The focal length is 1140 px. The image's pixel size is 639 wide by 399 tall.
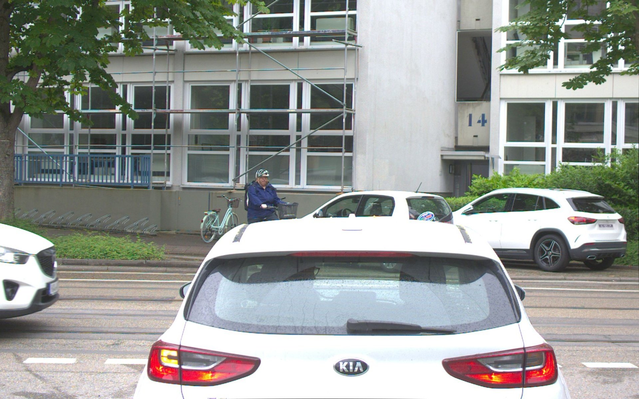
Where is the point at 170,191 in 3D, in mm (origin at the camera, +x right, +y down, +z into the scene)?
(-3954, -117, 30783)

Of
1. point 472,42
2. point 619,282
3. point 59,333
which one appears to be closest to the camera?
point 59,333

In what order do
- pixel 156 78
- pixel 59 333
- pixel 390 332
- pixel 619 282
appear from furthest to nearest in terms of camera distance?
1. pixel 156 78
2. pixel 619 282
3. pixel 59 333
4. pixel 390 332

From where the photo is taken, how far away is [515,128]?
35.4 metres

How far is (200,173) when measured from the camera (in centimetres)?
3208

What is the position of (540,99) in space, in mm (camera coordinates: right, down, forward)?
(6842, -2930, 35006)

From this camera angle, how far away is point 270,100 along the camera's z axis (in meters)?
36.2

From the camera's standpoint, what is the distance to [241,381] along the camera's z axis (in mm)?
4124

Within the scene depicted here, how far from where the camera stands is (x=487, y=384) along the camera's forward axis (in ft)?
13.5

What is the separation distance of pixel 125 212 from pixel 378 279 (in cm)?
2708

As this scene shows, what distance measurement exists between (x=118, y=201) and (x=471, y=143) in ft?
39.3

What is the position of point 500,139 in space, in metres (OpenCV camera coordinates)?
(5.79, -1.75, 36.14)

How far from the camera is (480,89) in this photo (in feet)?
133

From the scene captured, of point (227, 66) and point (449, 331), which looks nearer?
point (449, 331)

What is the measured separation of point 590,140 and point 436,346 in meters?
36.5

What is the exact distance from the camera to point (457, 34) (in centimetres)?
3578

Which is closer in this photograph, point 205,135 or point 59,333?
point 59,333

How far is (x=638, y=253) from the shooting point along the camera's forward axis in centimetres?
2343

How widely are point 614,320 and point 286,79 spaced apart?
18320 millimetres

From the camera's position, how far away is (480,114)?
3661cm

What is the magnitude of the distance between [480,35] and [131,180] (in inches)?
507

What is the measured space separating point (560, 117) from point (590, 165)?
1.74 meters

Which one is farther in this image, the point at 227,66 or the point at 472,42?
the point at 472,42
